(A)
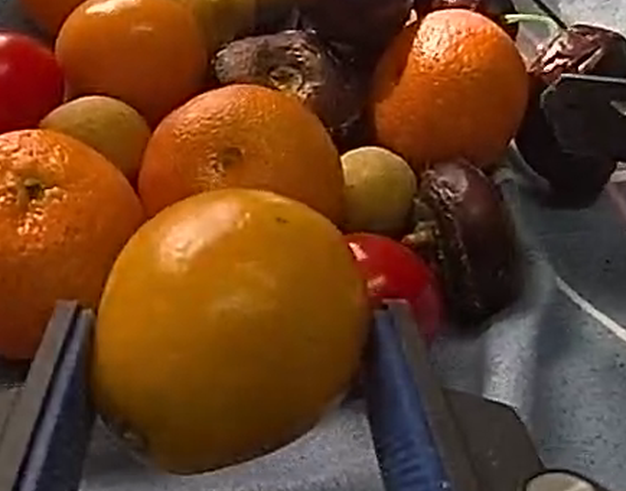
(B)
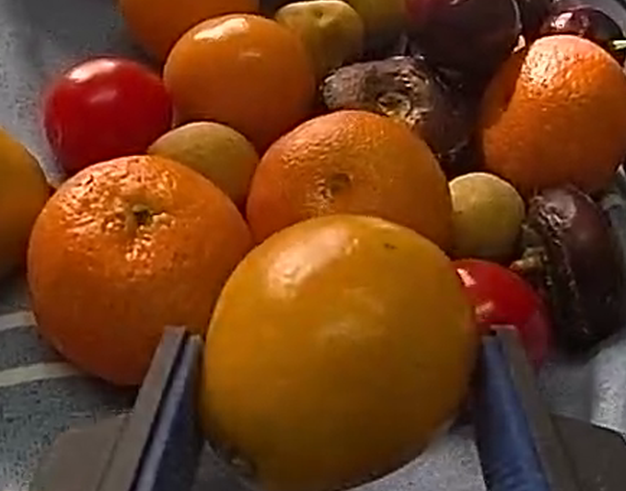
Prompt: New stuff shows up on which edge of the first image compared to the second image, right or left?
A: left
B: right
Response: B

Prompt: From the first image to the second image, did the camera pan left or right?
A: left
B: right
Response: A

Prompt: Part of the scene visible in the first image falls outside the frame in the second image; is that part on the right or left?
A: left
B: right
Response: B

